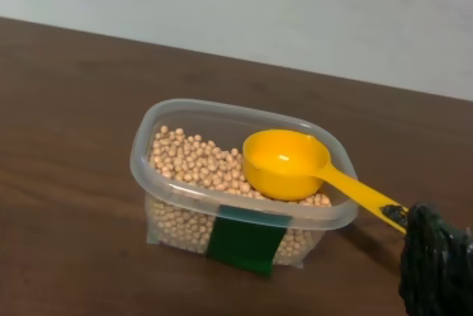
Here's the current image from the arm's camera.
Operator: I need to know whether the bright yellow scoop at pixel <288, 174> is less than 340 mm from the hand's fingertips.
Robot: Yep
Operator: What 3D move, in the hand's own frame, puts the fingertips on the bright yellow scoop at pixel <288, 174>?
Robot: Right 67 mm, down 89 mm, forward 170 mm
